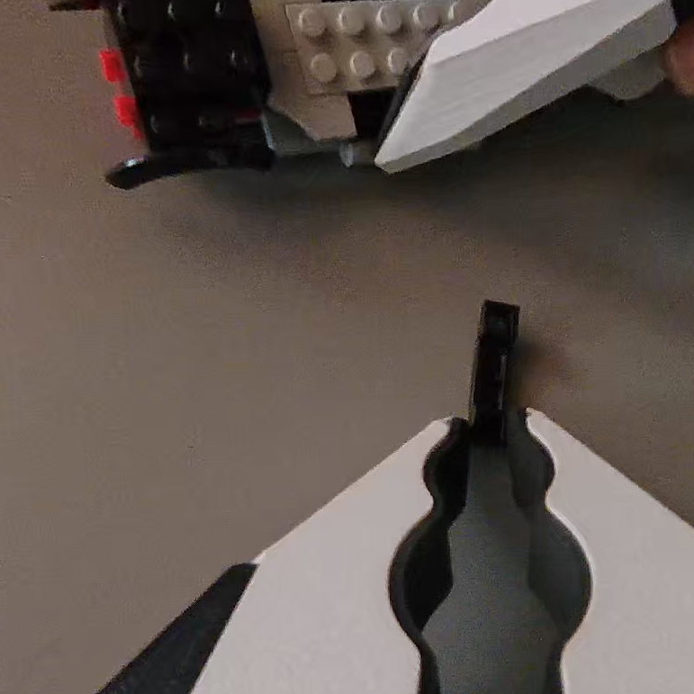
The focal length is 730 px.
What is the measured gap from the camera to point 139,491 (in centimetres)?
13.8

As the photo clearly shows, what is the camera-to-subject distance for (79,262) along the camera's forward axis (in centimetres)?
15.5

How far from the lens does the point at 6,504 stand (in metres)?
0.14

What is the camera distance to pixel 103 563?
0.13 meters

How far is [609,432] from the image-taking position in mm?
159

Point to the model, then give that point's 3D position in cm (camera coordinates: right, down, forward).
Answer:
[211, 56], at (-2.1, -4.8, 15.0)
